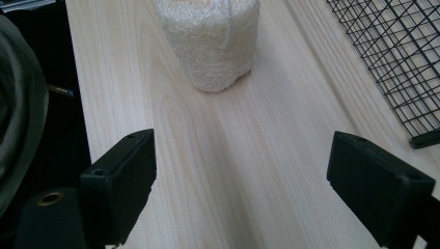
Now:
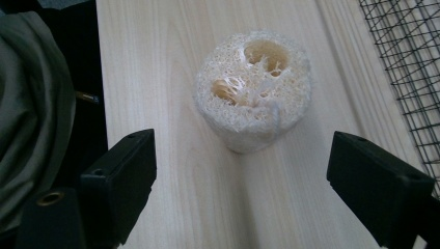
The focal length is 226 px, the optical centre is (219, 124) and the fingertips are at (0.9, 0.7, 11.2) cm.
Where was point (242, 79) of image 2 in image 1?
out of view
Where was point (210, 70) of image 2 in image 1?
out of view
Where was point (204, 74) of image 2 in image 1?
out of view
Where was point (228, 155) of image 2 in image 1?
[201, 97]
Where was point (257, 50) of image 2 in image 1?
out of view
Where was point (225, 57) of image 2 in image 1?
out of view
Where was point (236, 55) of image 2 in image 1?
out of view
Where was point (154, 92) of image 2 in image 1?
[124, 53]
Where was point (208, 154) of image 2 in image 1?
[181, 99]
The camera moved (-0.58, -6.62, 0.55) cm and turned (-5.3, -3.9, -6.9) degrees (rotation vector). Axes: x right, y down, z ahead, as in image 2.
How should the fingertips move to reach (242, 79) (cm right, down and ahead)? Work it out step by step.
In image 1: out of view, so can't triangulate
Depth ≈ 11.4 cm
Right of the camera = (x - centre x) * depth / focal length = (242 - 219) * 11.4 / 226 = 1.2 cm
Down from the camera = (y - centre y) * depth / focal length = (79 - 124) * 11.4 / 226 = -2.3 cm
From the fingertips = (right, down, depth) - fingertips = (1.2, -2.3, 11.4) - (0.9, 0.7, 11.2) = (0.3, -3.0, 0.2) cm
Between the fingers? no
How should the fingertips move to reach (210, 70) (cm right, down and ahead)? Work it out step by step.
In image 1: out of view, so can't triangulate
Depth ≈ 11.9 cm
Right of the camera = (x - centre x) * depth / focal length = (210 - 219) * 11.9 / 226 = -0.5 cm
Down from the camera = (y - centre y) * depth / focal length = (70 - 124) * 11.9 / 226 = -2.8 cm
From the fingertips = (right, down, depth) - fingertips = (-0.5, -2.8, 11.9) - (0.9, 0.7, 11.2) = (-1.4, -3.5, 0.7) cm
Between the fingers? no
